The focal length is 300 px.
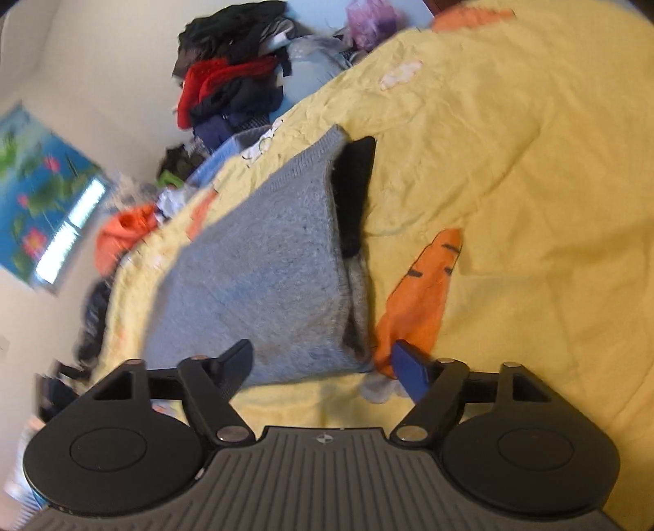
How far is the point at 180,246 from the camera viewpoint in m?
0.542

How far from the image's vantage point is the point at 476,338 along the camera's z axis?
0.125 m

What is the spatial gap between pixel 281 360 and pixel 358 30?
1.834 meters

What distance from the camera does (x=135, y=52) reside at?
1.566 meters

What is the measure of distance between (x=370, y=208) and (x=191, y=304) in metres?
0.256

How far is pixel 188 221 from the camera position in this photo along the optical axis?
24.25 inches

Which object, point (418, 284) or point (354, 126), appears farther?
point (354, 126)

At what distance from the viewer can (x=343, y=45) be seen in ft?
4.551

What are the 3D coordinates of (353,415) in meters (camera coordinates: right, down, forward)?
(0.015, 0.076, 0.149)

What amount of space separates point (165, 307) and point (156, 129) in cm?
261.1

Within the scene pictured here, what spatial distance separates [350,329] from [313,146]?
0.252 m

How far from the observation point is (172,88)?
1.905 meters

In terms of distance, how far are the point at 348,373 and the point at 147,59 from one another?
269.5 cm

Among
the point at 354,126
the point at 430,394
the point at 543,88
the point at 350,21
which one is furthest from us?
the point at 350,21

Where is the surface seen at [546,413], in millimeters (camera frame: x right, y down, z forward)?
(55, 35, 54)

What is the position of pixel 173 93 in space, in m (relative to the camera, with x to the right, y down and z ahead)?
(-1.246, -1.476, 1.952)

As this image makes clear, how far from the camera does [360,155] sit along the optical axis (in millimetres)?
260

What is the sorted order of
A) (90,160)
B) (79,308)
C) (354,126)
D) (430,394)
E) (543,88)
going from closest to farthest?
(430,394), (543,88), (354,126), (79,308), (90,160)

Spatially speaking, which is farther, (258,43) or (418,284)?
(258,43)

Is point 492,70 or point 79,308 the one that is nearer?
point 492,70

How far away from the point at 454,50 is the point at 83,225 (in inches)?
103.46

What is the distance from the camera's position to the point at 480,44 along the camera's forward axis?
22.8cm

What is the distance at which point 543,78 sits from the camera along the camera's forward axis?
154mm
